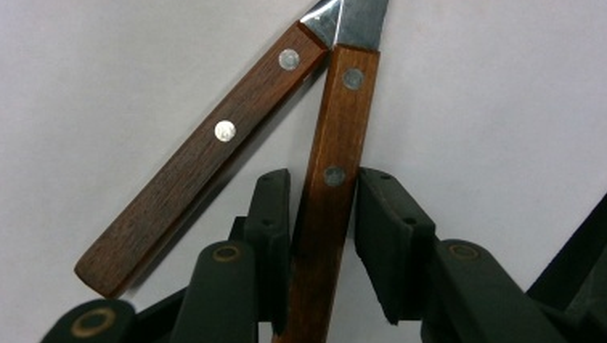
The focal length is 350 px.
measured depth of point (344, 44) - 0.090 meters.
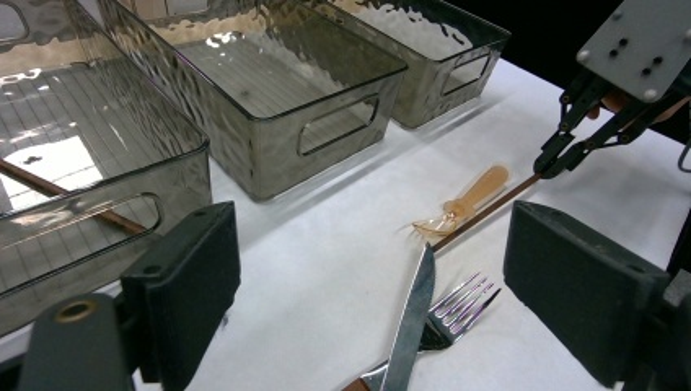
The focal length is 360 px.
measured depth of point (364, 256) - 0.249 meters.
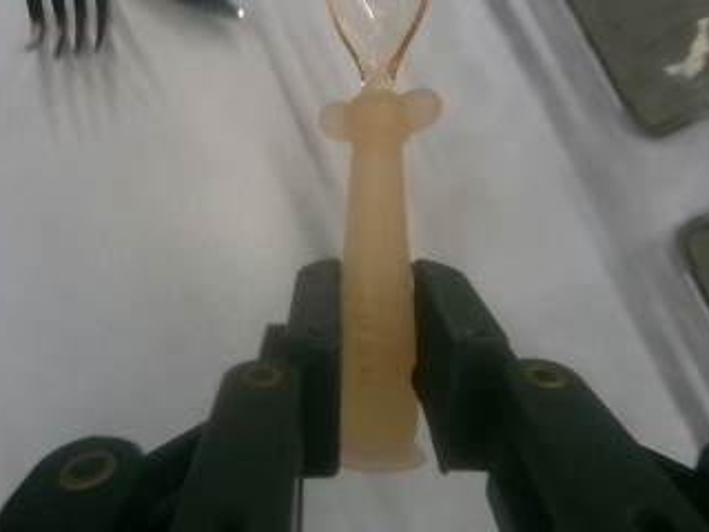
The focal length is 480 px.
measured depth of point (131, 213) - 0.137 meters.
